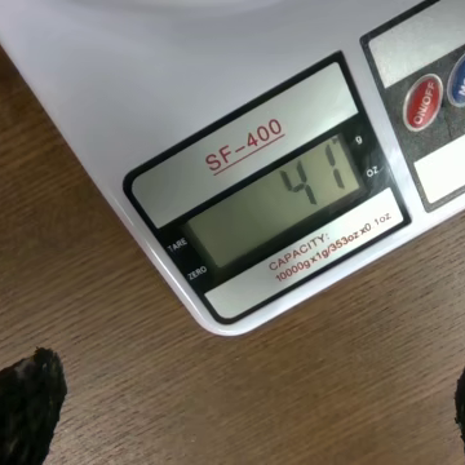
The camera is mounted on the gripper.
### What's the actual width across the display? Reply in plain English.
Measured across, the display comes to 1.7 cm.

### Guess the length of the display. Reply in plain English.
At full length, the display measures close to 5.0 cm.

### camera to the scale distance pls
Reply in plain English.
From where the picture was taken, the scale is about 11.4 cm away.

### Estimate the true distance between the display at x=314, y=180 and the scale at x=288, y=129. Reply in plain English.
The Euclidean distance from the display at x=314, y=180 to the scale at x=288, y=129 measures 1.6 cm.

